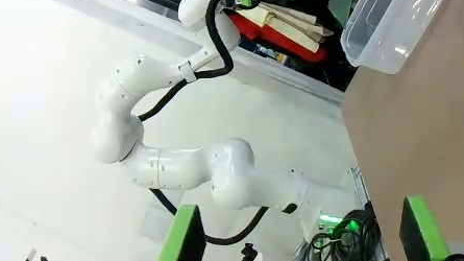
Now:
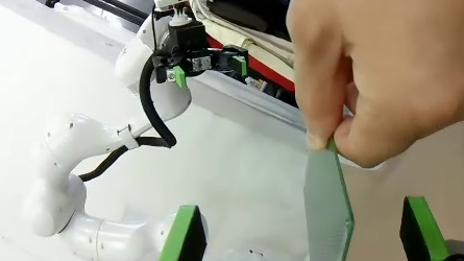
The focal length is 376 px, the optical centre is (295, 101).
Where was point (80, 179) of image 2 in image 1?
[139, 118]
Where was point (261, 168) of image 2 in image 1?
[286, 132]
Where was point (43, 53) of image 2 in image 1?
[78, 35]
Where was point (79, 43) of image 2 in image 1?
[114, 23]
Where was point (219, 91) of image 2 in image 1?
[244, 64]
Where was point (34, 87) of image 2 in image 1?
[70, 67]
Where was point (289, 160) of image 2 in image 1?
[312, 123]
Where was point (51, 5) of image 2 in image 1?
out of view
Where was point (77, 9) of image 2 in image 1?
out of view
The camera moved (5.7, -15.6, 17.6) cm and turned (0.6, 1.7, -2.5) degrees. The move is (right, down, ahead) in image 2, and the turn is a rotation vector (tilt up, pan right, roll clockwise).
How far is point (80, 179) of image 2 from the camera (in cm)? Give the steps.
Match in image 1: (139, 118)
Lens distortion: too large to triangulate
Estimated depth ≈ 83.4 cm
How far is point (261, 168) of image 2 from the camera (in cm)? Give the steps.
Match in image 1: (286, 132)
Lens distortion: small
With the camera's turn undone = (286, 132) rotated by (-0.6, -1.7, 2.5) degrees = (273, 135)
Disparity in y = 135 - 168 = -33 px
Pixels from centre = 135 - 101 = 34 px
Depth = (focal length × move down - pixels from centre × move ahead) / disparity = (376 × (-15.6) - 34 × 17.6) / (-33) = (-5865.6 - 598.4) / (-33) = -6464 / (-33) = 195.9 cm
